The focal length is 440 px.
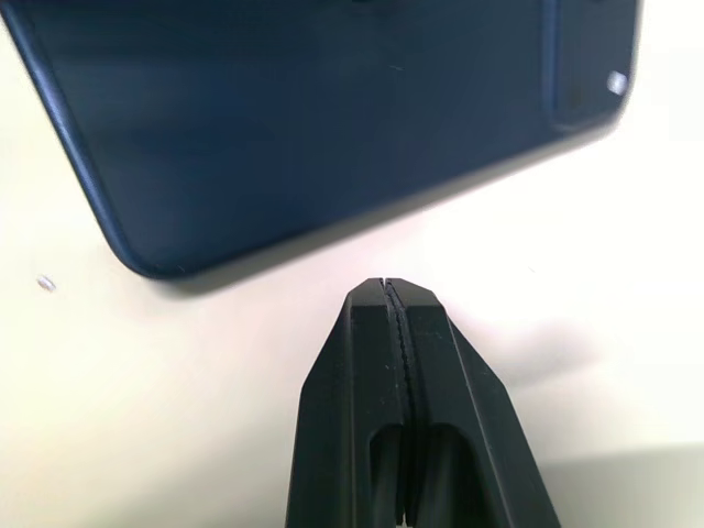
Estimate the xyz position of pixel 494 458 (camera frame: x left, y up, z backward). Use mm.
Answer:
(-19, -25, -55)

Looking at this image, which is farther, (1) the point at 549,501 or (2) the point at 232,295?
(2) the point at 232,295

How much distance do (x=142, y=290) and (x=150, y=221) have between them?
0.65 inches

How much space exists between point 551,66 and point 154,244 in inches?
4.91

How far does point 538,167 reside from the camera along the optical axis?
131mm

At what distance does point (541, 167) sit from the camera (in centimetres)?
13.1

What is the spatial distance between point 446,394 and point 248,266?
0.06 meters

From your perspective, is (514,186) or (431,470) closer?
(431,470)

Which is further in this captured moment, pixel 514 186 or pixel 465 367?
pixel 514 186

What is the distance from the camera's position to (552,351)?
0.373ft

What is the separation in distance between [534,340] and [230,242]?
3.24 inches

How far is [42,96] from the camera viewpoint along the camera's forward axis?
0.296 feet

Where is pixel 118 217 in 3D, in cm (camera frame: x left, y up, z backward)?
(5.0, 1.0, -9.4)

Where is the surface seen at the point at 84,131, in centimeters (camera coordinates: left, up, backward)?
(5.6, 2.8, -9.2)

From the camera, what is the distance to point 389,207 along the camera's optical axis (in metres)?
0.12

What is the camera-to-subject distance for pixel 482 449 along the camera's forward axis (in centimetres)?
5.5

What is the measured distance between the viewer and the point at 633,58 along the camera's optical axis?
141mm

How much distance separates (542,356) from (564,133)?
0.230 feet

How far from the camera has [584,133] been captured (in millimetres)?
135

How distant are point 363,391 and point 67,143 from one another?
0.08 meters

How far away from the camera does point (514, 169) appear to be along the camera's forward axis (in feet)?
0.42
